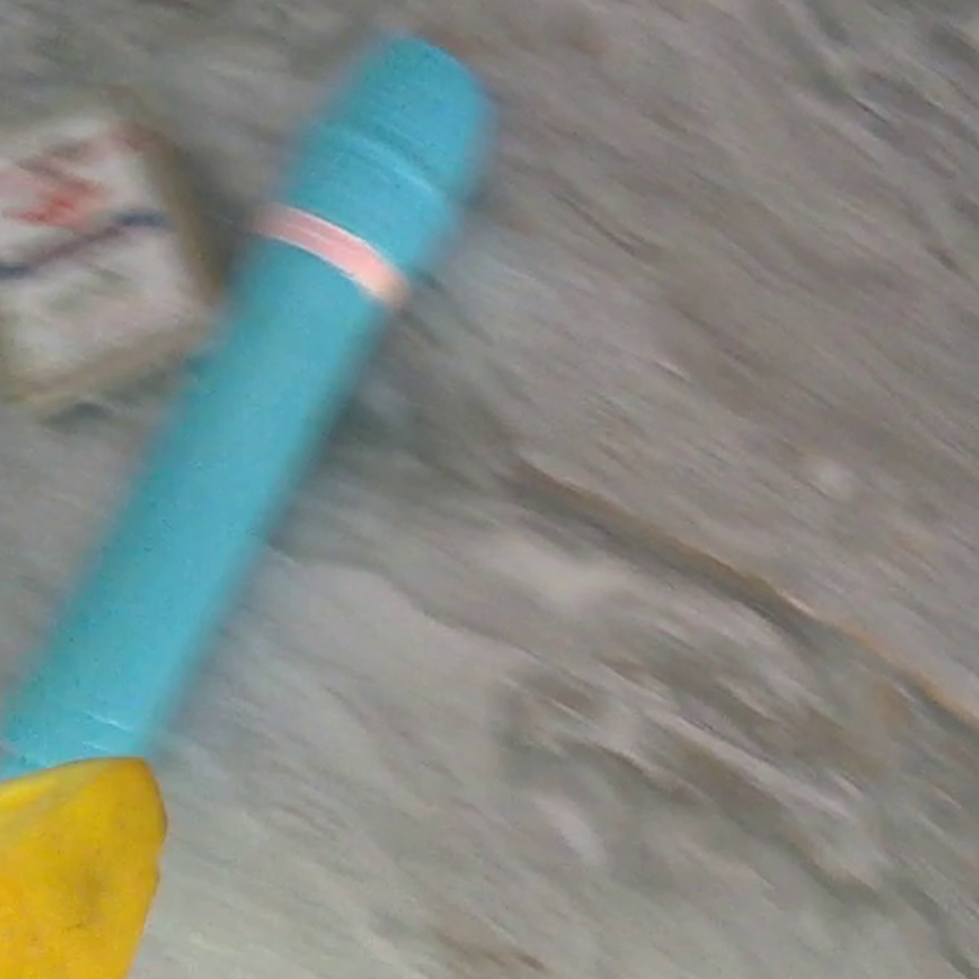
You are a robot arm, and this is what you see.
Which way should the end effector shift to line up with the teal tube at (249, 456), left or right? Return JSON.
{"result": "left"}
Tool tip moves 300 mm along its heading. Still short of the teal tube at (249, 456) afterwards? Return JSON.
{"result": false}
